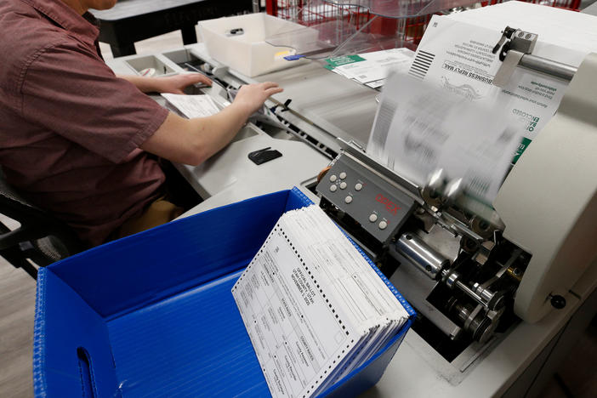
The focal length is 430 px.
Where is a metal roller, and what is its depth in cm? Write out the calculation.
Pixel: (421, 254)
Opposite edges: (400, 238), (440, 270)
Size in the image = sqrt((440 - 400)**2 + (270 - 238)**2) = 51 px
Physical size ~ 7.5 cm
Distance = focal length * physical size / size in the image = 430 * 7.5 / 51 = 63.2 cm
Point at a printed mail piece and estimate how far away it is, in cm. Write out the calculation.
Pixel: (477, 71)
Opposite edges: (424, 36), (552, 116)
Size in the image = sqrt((552 - 424)**2 + (116 - 36)**2) = 151 px
Physical size ~ 22.7 cm
Distance = focal length * physical size / size in the image = 430 * 22.7 / 151 = 64.6 cm
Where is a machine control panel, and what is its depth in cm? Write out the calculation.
Pixel: (366, 197)
Opposite edges: (328, 171), (401, 224)
Size in the image = sqrt((401 - 328)**2 + (224 - 171)**2) = 90 px
Physical size ~ 14.3 cm
Distance = focal length * physical size / size in the image = 430 * 14.3 / 90 = 68.3 cm
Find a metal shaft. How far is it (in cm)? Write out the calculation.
Pixel: (548, 66)
Opposite edges: (520, 59), (574, 73)
Size in the image = sqrt((574 - 520)**2 + (73 - 59)**2) = 56 px
Physical size ~ 7.3 cm
Distance = focal length * physical size / size in the image = 430 * 7.3 / 56 = 56.1 cm
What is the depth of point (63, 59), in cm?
73.5
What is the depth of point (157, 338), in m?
0.697
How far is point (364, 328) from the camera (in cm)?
50.2
